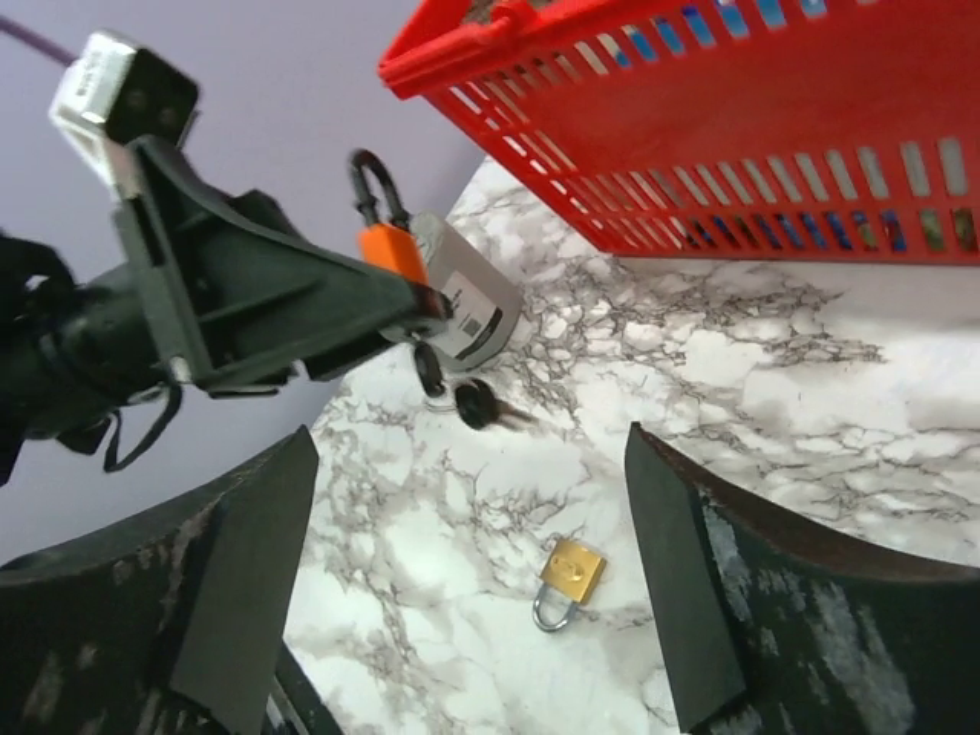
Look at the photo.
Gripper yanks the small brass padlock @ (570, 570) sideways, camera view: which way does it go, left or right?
left
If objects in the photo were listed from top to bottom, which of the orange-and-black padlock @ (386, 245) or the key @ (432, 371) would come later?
the key
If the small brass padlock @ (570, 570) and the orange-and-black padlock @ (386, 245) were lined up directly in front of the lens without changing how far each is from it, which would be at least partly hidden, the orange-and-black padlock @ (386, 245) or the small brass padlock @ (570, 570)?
the small brass padlock
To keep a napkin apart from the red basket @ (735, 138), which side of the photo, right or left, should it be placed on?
left
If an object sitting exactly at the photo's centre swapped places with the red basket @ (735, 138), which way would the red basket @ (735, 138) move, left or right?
left
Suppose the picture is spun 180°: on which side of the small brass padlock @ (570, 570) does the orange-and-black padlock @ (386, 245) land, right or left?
right
